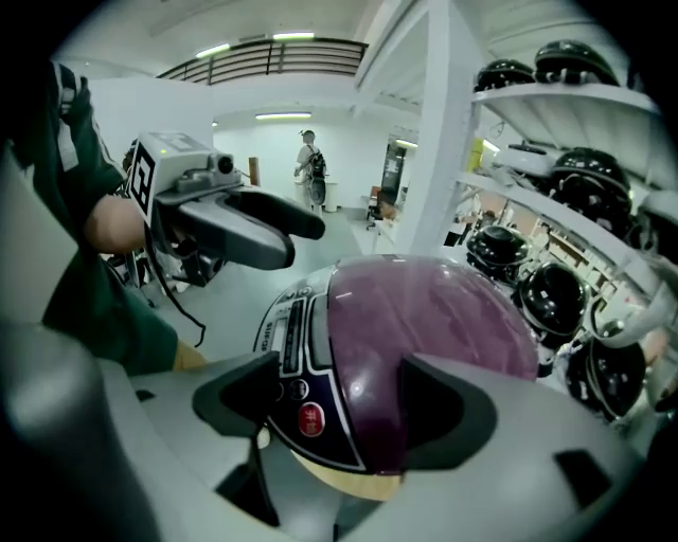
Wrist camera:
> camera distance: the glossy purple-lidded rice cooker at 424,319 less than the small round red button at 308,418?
nope
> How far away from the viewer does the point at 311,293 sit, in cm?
18.1 centimetres
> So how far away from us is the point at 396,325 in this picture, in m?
0.136 metres
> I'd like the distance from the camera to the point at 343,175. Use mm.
3816 millimetres
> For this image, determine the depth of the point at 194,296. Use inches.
58.1 inches
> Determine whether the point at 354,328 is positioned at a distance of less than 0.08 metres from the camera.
nope
